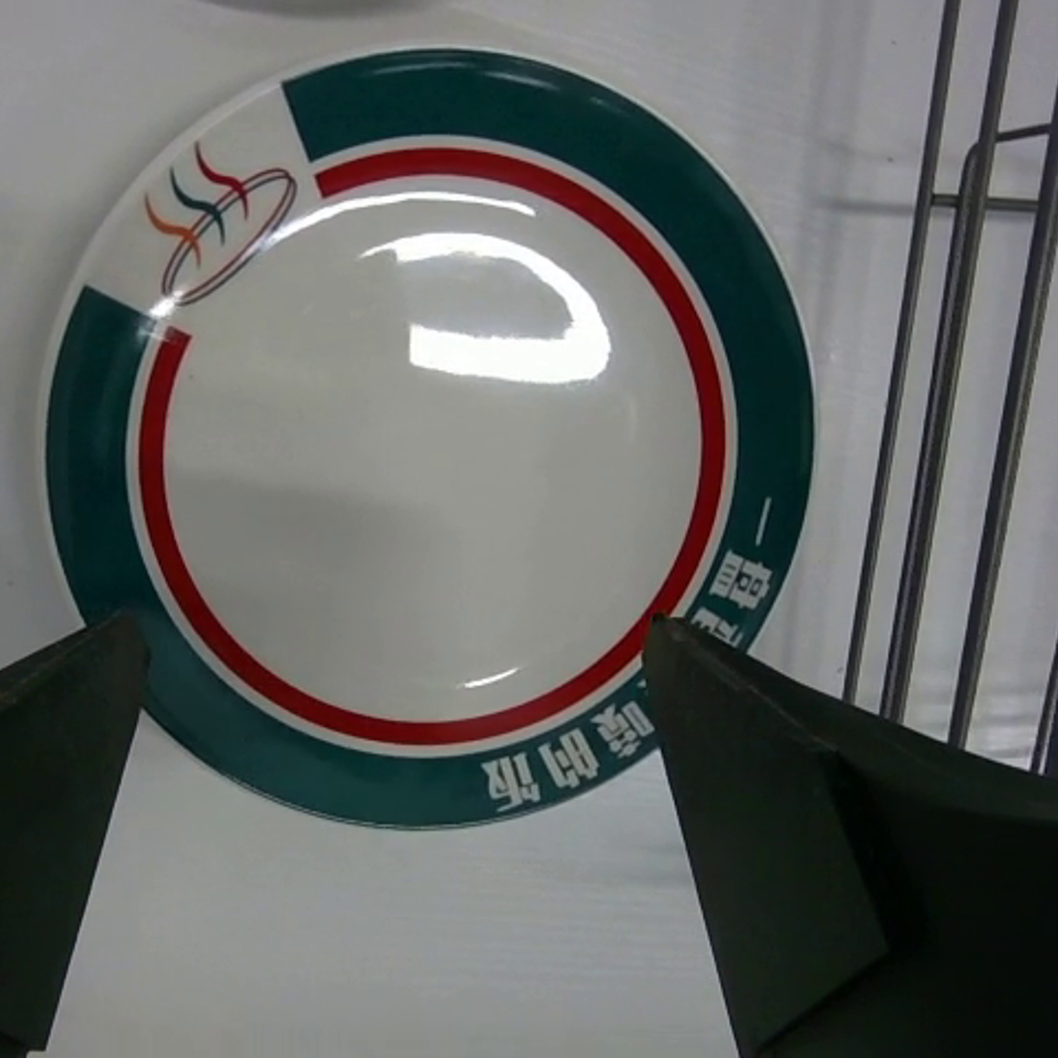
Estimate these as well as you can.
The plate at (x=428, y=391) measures 7.8 in across.
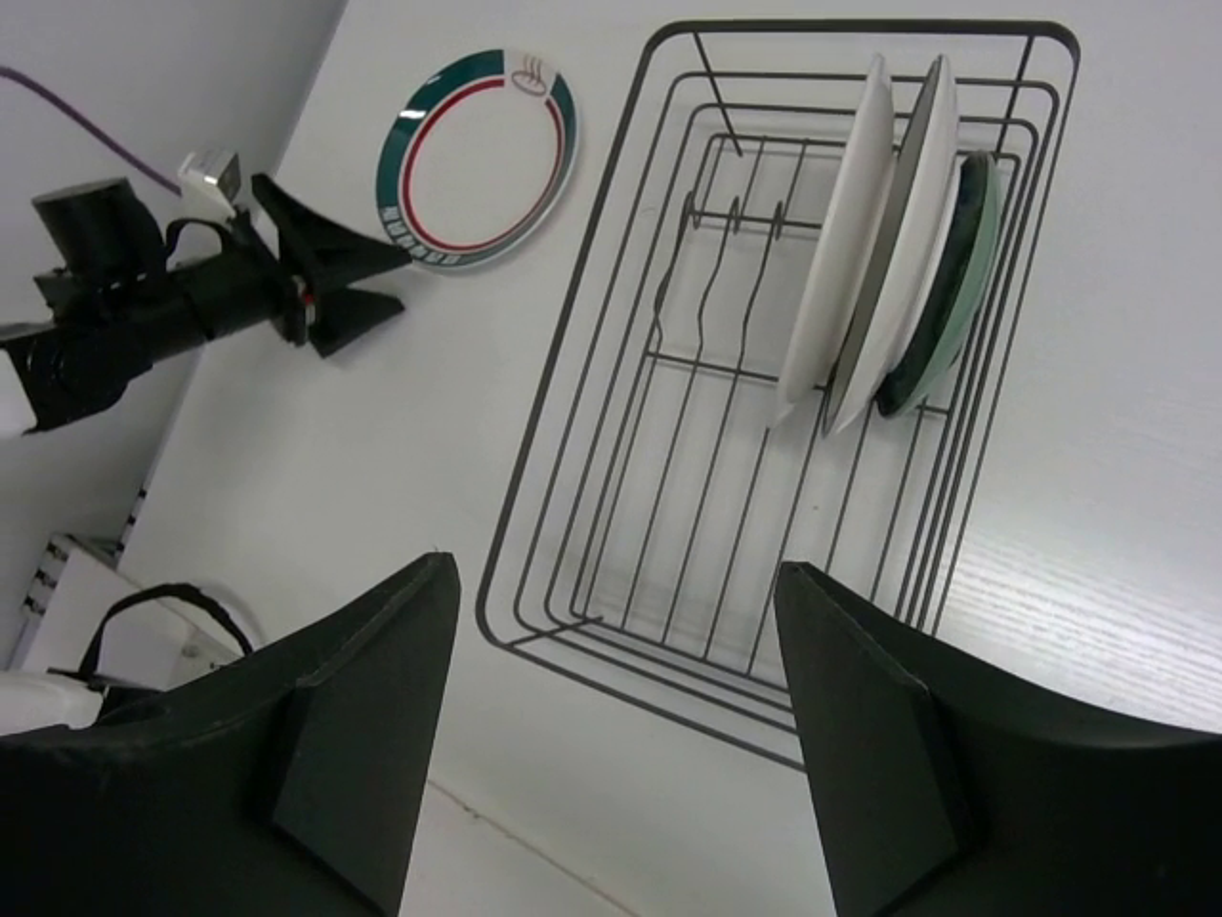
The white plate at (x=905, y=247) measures 1.1 in across.
